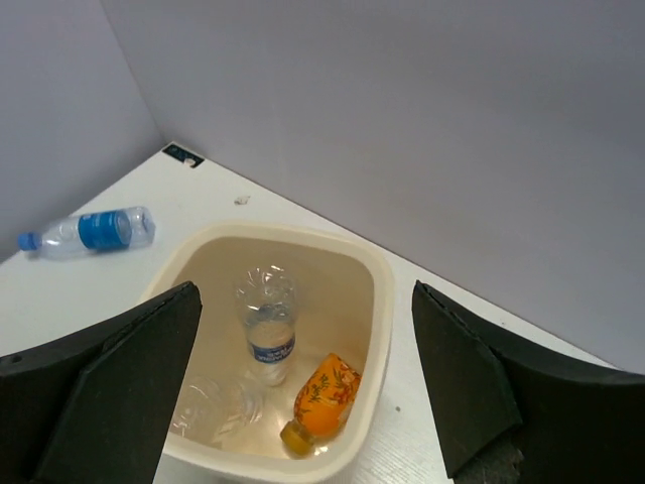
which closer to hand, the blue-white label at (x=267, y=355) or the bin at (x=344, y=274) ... bin
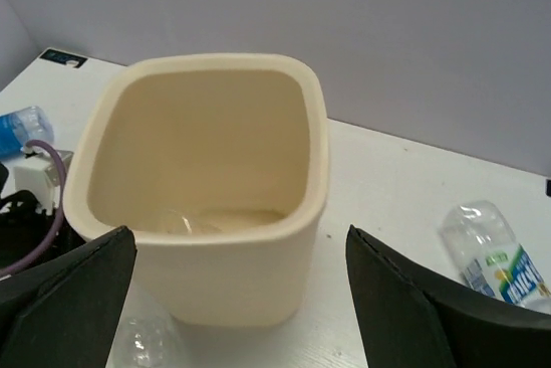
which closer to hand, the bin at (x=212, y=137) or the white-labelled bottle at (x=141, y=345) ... bin
